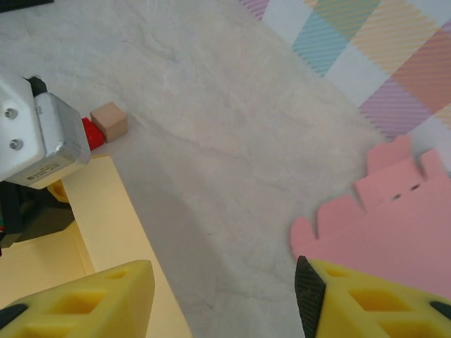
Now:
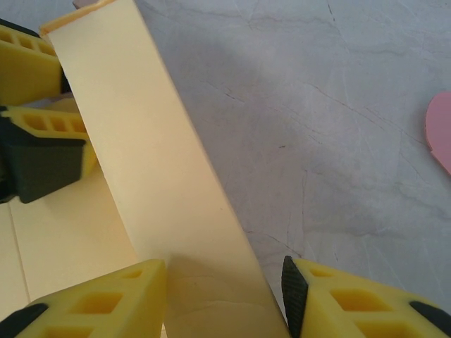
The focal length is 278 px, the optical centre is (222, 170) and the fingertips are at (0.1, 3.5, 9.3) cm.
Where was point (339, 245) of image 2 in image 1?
[235, 303]
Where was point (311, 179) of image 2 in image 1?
[224, 257]
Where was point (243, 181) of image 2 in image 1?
[182, 252]
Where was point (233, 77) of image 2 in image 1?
[186, 182]
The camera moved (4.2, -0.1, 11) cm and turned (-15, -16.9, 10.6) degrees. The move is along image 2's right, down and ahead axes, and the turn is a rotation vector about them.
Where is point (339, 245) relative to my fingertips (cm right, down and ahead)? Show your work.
Match in image 1: (235, 303)
Lens distortion: small
With the camera's turn undone = (235, 303) rotated by (15, 16.9, -10.6) degrees = (334, 216)
Disparity in y = 216 − 245 = -29 px
Pixels from centre = 216 − 170 = 46 px
Depth = (focal length × move down − pixels from centre × move ahead) ÷ disparity = (278 × (-0.1) − 46 × 11) ÷ (-29) = (-27.8 − 506) ÷ (-29) = -533.8 ÷ (-29) = 18.4 cm
Right of the camera = (x − centre x) × depth ÷ focal length = (339 − 222) × 18.4 ÷ 278 = 7.7 cm
Down from the camera = (y − centre y) × depth ÷ focal length = (245 − 170) × 18.4 ÷ 278 = 5.0 cm
Offset = (right, down, depth) − fingertips = (7.7, 5.0, 18.4) − (0.1, 3.5, 9.3) = (7.6, 1.5, 9.1) cm
Between the fingers? no
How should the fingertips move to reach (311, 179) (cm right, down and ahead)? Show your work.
Match in image 1: (224, 257)
Lens distortion: small
With the camera's turn undone = (224, 257) rotated by (15, 16.9, -10.6) degrees = (316, 174)
Disparity in x = 316 − 311 = 5 px, too small to triangulate
Depth by eye ≈ 19.3 cm
Right of the camera = (x − centre x) × depth ÷ focal length = (311 − 222) × 19.3 ÷ 278 = 6.2 cm
Down from the camera = (y − centre y) × depth ÷ focal length = (179 − 170) × 19.3 ÷ 278 = 0.6 cm
Offset = (right, down, depth) − fingertips = (6.2, 0.6, 19.3) − (0.1, 3.5, 9.3) = (6.1, -2.9, 10.0) cm
Between the fingers? no
